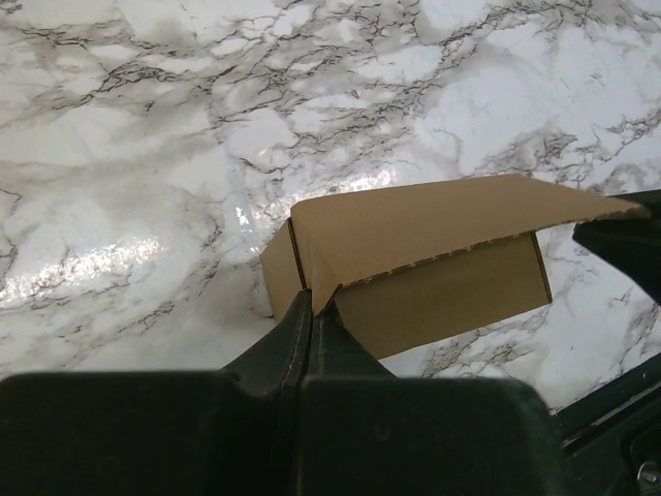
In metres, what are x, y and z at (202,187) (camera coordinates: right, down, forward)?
(-0.078, -0.039, 0.241)

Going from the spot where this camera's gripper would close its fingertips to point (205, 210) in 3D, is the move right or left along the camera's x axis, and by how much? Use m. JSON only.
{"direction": "left", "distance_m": 0.070}

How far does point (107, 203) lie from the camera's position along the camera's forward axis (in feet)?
0.733

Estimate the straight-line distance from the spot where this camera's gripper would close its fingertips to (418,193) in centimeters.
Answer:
6.6

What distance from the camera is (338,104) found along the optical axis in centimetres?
27.5

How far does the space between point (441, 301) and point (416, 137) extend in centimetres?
16.1

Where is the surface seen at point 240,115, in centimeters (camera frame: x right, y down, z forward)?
(-5.8, -8.6, 25.2)

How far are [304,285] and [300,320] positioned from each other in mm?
41

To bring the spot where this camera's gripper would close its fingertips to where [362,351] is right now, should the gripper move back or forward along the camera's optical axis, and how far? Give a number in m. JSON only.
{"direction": "back", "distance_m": 0.058}

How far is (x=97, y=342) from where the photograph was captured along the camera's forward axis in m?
0.217

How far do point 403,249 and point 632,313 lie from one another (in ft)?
1.109

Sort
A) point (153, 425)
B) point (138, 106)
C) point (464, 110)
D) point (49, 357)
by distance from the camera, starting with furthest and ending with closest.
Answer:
point (464, 110) → point (138, 106) → point (49, 357) → point (153, 425)

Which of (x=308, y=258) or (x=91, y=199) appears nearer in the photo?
(x=308, y=258)

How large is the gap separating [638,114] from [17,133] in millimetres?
490

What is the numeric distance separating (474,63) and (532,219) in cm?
22.4

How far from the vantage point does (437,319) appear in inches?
6.76

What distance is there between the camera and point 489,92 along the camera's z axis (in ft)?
1.048

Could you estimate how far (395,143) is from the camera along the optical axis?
287 millimetres

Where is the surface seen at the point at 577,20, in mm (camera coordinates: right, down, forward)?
(220, -209, 360)

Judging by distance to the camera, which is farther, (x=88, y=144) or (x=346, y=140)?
(x=346, y=140)

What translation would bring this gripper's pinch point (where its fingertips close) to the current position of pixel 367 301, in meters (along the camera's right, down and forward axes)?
(0.020, 0.000, 0.011)

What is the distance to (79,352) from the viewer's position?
213 millimetres

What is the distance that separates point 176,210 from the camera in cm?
23.5

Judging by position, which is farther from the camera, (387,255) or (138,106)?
(138,106)

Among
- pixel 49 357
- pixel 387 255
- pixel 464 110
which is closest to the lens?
pixel 387 255

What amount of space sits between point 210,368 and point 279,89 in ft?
0.588

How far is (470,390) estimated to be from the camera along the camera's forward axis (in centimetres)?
3.3
